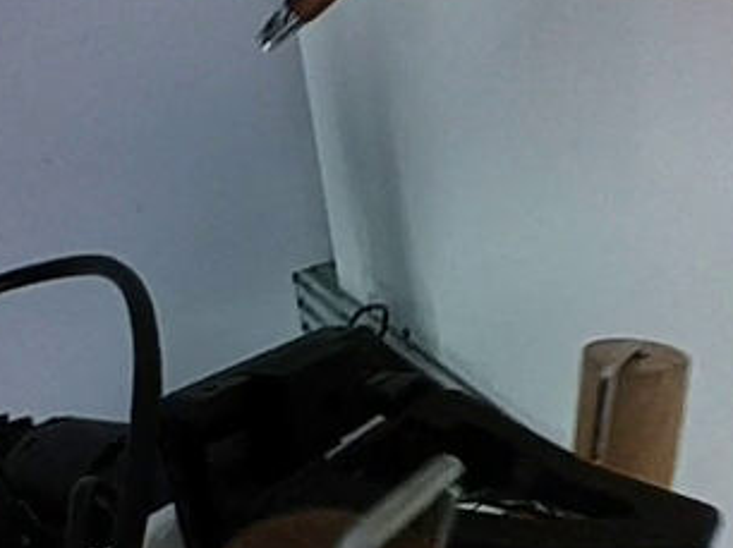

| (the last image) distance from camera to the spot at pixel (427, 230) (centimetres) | 59.7 |
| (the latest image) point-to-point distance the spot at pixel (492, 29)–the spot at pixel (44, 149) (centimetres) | 39.7 |
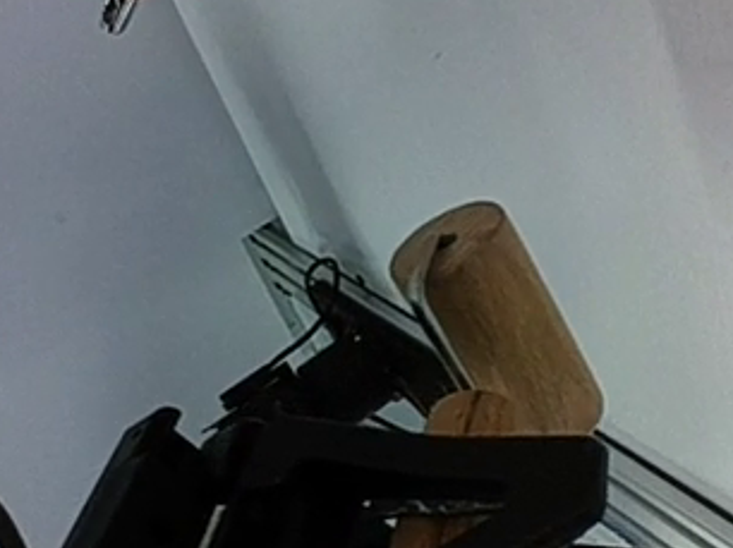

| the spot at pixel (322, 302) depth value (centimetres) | 67.4 |
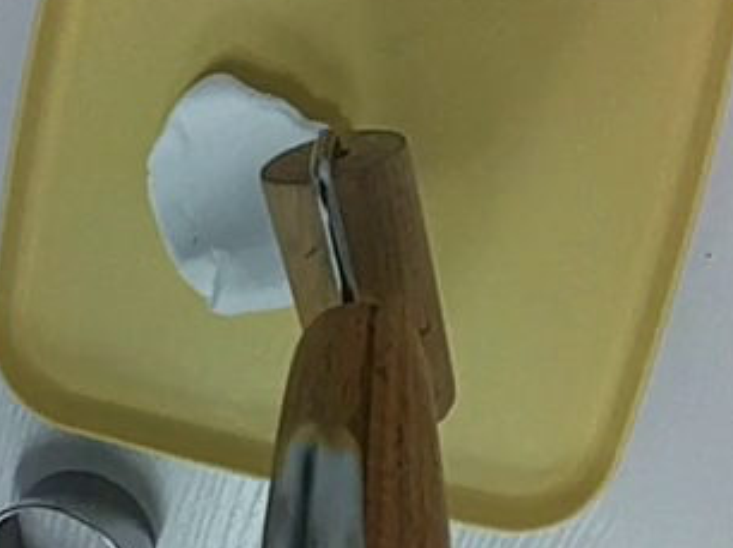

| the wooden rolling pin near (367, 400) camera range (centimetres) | 10.0 |
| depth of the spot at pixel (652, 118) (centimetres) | 25.7 |
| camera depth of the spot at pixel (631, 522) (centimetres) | 28.4 |
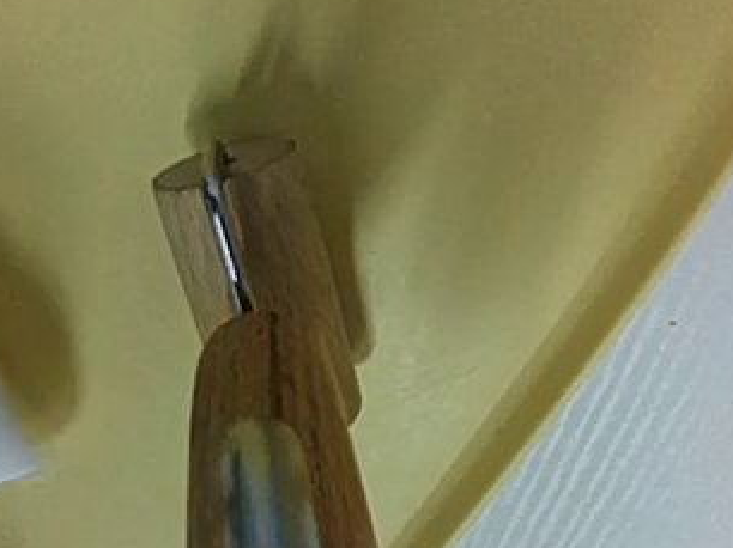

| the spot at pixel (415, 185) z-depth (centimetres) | 17.3 |
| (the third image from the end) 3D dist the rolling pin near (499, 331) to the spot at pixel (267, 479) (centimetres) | 6.1 |
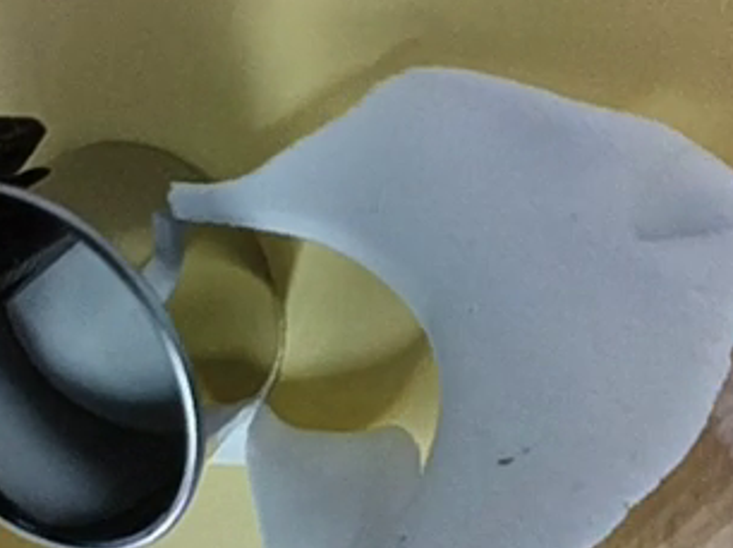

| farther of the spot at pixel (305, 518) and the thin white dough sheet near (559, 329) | spot at pixel (305, 518) |
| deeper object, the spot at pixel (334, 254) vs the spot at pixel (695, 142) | spot at pixel (334, 254) |
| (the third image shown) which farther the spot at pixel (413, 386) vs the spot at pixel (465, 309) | spot at pixel (465, 309) |
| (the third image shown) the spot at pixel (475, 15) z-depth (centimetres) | 25.4 |
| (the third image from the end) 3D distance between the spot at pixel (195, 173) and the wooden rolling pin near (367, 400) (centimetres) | 16.9 |
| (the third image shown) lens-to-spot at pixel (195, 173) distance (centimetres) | 25.4 |
